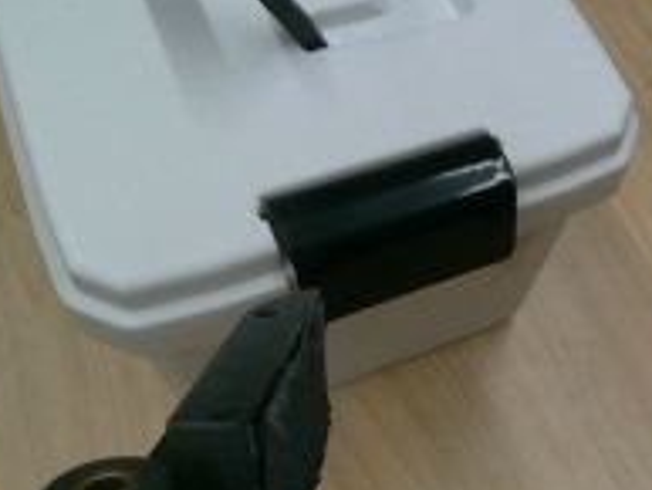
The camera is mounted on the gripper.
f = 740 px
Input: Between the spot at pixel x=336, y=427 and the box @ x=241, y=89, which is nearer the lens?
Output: the box @ x=241, y=89
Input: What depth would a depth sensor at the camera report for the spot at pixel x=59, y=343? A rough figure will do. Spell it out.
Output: thirty-four centimetres
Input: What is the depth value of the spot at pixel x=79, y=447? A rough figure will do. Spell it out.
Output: thirty-two centimetres
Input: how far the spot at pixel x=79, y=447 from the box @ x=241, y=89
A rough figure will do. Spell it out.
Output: eighteen centimetres
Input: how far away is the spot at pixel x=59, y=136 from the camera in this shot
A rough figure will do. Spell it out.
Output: twenty-two centimetres
